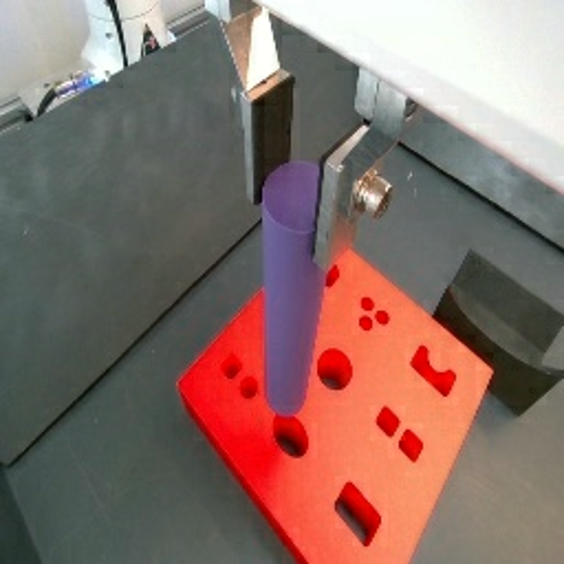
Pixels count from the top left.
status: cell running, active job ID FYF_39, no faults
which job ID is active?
FYF_39

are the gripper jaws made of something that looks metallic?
Yes, they look metallic

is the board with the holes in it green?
No, it's red

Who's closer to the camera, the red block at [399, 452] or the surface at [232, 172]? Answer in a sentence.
Comparing the red block at [399, 452] with the surface at [232, 172], the nearer to the camera is the red block at [399, 452].

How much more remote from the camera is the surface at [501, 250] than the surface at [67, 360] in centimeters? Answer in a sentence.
The depth of the surface at [501, 250] exceeds that of the surface at [67, 360] by 13.0 centimetres.

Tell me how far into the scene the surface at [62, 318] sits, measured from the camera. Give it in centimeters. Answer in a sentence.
The camera's distance to the surface at [62, 318] comes out to 36.1 centimetres.

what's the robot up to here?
Looks like inserting a peg into a hole

